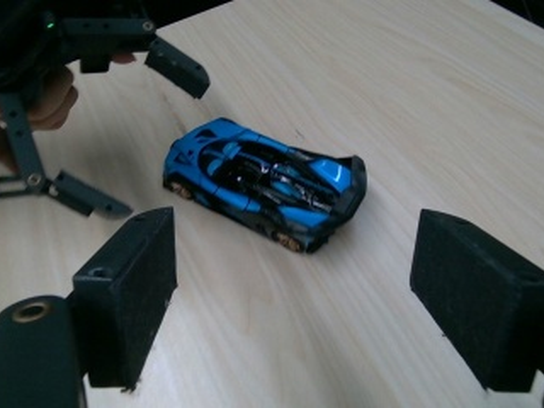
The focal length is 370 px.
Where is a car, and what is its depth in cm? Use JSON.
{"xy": [289, 191], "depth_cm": 23.9}
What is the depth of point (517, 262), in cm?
7.1
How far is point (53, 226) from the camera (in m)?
0.280
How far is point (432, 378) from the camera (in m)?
0.196
